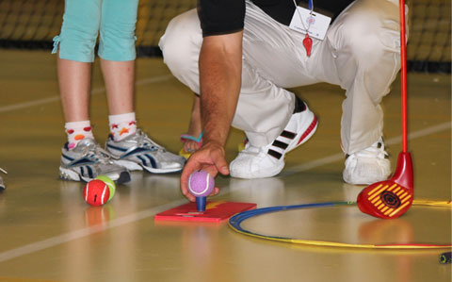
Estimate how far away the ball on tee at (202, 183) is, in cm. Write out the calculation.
Opposite edges: (187, 184), (214, 184)
Real size ≈ 6.7 cm
Size in the image = 214 − 187 = 27 px
Focal length ≈ 1760 px
Distance from the camera = focal length × real size ÷ size in the image = 1760 × 6.7 ÷ 27 = 436.7 cm
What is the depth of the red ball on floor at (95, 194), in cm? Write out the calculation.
Opposite edges: (96, 179), (96, 206)
Real size ≈ 7.6 cm
Size in the image = 206 − 179 = 27 px
Distance from the camera = focal length × real size ÷ size in the image = 1760 × 7.6 ÷ 27 = 495.4 cm
